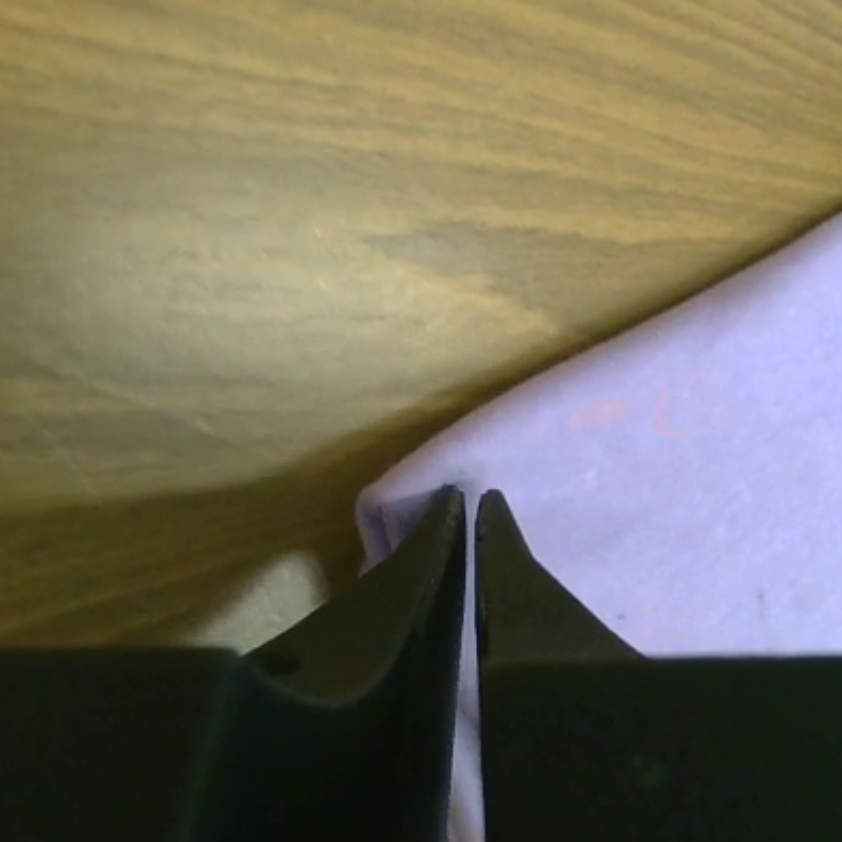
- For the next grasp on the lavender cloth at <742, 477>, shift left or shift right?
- Right.
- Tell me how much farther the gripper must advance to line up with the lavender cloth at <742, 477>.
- Approx. 4.5 cm.
